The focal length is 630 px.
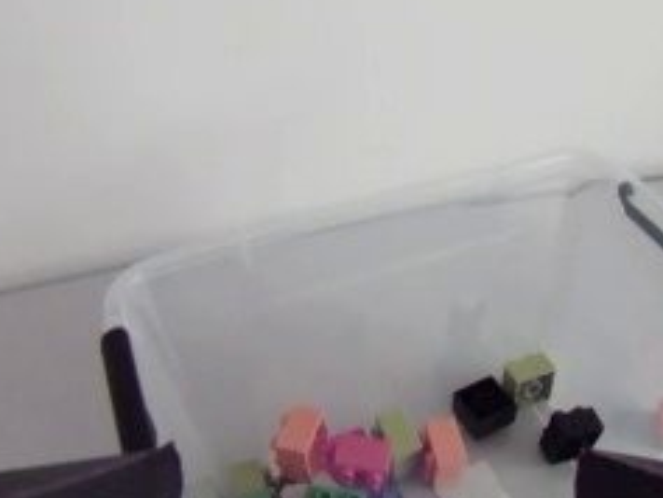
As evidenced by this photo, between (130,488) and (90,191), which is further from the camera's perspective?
(90,191)

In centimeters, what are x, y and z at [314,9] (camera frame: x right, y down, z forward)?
(-1.5, -18.4, 46.3)

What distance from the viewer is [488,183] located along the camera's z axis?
0.328 metres

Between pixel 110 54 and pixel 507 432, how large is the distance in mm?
399

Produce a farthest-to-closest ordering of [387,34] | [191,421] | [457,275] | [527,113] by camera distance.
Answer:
[527,113] > [387,34] > [457,275] > [191,421]

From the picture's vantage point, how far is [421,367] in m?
0.389

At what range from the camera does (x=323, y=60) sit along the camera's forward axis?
1.616 feet

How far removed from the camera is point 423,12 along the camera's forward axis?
48.2 centimetres

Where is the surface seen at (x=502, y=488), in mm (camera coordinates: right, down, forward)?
(108, 152, 373)

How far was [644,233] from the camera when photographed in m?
0.322

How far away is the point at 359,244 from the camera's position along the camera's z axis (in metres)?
0.316

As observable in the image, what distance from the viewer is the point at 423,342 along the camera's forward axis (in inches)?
14.79

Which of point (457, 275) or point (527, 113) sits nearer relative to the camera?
point (457, 275)

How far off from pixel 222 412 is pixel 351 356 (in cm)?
7.9

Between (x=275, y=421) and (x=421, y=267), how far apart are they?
12.2cm

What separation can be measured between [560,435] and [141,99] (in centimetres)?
39.3

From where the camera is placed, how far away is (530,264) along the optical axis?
0.374 meters
